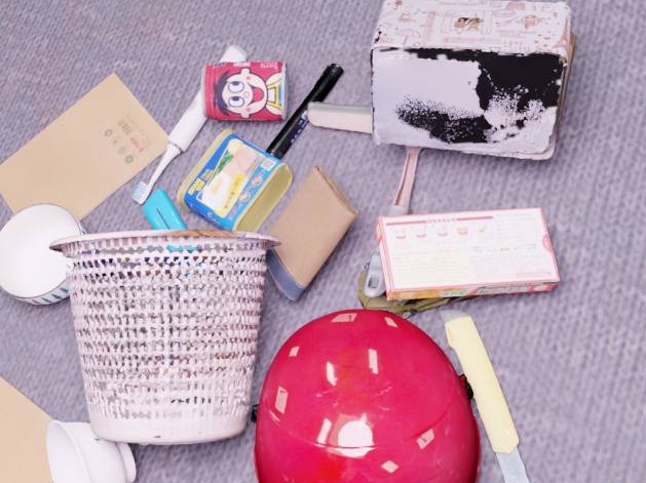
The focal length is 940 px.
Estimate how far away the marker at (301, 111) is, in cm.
106.4
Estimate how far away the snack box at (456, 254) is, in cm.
87.8
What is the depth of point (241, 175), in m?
1.008
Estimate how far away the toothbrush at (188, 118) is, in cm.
110.8
